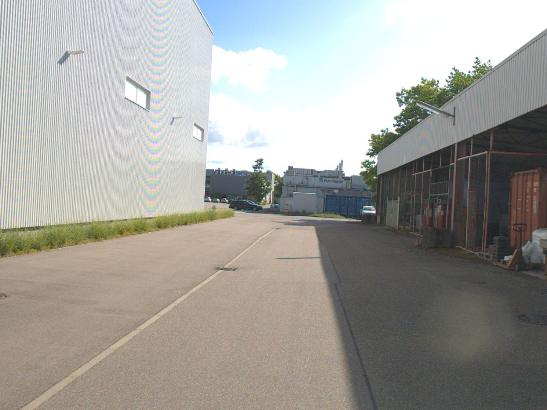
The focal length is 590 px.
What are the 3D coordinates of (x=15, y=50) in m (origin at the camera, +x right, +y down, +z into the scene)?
(-7.51, -4.29, 17.71)

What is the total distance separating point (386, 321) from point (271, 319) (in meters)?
1.52

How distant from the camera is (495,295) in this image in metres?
10.3

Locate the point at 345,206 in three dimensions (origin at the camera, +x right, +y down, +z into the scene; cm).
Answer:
(947, 21, 7734)

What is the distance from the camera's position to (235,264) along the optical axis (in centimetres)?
1518

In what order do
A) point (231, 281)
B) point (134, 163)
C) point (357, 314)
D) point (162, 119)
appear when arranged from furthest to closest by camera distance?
1. point (162, 119)
2. point (134, 163)
3. point (231, 281)
4. point (357, 314)

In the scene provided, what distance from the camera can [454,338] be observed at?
6869 millimetres

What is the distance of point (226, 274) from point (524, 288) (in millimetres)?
6219

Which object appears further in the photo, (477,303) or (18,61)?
(18,61)

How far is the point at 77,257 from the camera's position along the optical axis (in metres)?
13.9

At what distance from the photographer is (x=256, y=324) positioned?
24.8ft

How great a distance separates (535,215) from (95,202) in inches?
665

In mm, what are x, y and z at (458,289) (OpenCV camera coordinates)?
(3444, 1508, 10847)

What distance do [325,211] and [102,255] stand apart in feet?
208

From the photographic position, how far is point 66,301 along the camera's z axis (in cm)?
869

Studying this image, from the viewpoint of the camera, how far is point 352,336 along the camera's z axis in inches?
267

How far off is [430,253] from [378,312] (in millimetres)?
11588

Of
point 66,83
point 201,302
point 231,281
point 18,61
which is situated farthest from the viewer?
point 66,83

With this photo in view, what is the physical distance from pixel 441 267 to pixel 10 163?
12573mm

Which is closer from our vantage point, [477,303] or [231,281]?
[477,303]

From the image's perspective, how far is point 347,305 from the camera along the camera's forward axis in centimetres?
888

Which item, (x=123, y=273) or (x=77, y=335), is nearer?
(x=77, y=335)

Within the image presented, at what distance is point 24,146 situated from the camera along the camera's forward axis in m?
18.6
